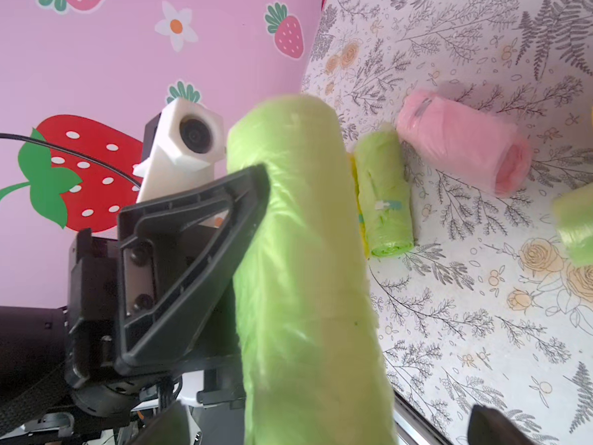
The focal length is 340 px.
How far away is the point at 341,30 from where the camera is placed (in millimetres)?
556

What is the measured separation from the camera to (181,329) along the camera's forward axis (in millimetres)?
131

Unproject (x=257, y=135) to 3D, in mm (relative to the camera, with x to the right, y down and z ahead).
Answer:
(-13, -29, 123)

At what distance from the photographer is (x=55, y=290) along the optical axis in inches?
22.66

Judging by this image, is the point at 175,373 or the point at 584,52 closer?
the point at 175,373

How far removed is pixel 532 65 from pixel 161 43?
51.4cm

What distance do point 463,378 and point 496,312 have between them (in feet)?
0.217

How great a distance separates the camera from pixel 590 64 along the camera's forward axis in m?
0.266

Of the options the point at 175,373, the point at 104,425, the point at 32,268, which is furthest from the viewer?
the point at 32,268

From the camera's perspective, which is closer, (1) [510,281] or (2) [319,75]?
(1) [510,281]

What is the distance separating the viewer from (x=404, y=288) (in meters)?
0.370

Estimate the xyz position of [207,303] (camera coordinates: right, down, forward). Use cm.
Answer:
(-3.3, 2.8, 12.8)

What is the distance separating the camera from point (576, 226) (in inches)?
8.55

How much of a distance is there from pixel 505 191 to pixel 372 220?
0.132 meters

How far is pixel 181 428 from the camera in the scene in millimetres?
98

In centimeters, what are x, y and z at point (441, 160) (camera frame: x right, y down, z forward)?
(14.1, -5.5, 31.8)

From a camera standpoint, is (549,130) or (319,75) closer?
(549,130)

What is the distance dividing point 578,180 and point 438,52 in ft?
0.702

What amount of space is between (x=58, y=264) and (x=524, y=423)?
0.649 meters

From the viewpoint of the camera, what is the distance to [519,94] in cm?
30.8

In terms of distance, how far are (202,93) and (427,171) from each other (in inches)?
16.33

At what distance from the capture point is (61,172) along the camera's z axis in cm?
53.8

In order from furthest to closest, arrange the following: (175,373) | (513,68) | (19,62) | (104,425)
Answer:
1. (19,62)
2. (513,68)
3. (104,425)
4. (175,373)
